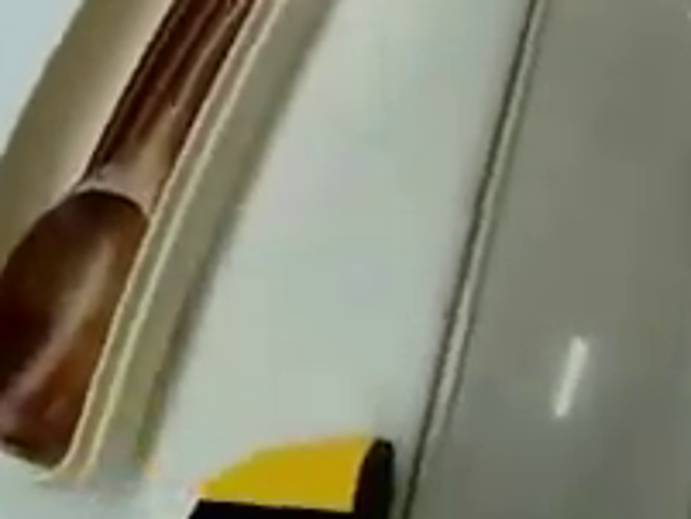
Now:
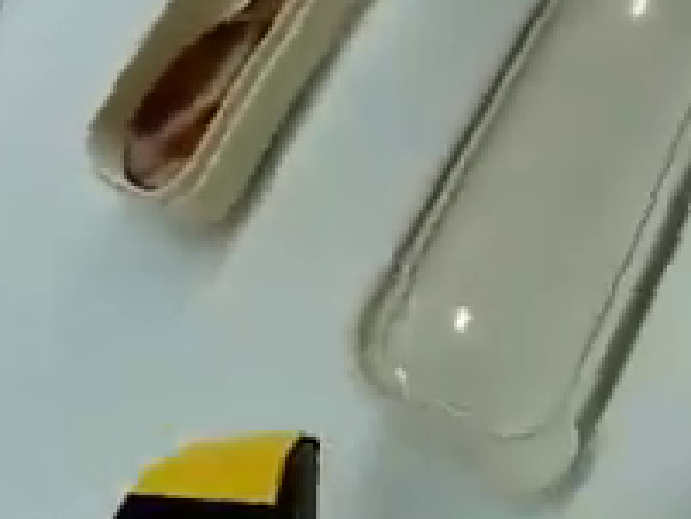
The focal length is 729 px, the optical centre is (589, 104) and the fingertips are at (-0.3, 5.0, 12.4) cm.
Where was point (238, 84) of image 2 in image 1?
[130, 286]
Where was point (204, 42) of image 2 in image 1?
[49, 231]
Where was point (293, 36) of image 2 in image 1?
[185, 207]
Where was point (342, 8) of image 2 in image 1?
[234, 162]
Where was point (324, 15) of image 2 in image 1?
[217, 174]
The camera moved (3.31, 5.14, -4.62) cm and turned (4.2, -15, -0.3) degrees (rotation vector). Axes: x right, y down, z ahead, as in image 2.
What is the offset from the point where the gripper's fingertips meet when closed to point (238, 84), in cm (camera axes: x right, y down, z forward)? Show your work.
Match in image 1: (130, 286)
Lens distortion: too large to triangulate
Depth by eye ≈ 16.7 cm
Right of the camera ≈ -8.7 cm
Down from the camera ≈ -0.5 cm
Offset = (right, down, depth) − fingertips = (-8.7, -0.5, 16.7) − (-0.3, 5.0, 12.4) = (-8.4, -5.5, 4.3) cm
If I closed now, would that point be between the fingertips? no
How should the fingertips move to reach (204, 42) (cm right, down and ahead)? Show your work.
Match in image 1: (49, 231)
Lens distortion: too large to triangulate
Depth by eye ≈ 18.8 cm
Right of the camera ≈ -11.0 cm
Down from the camera ≈ -1.8 cm
Offset = (right, down, depth) − fingertips = (-11.0, -1.8, 18.8) − (-0.3, 5.0, 12.4) = (-10.7, -6.8, 6.4) cm
If I closed now, would that point be between the fingertips? no
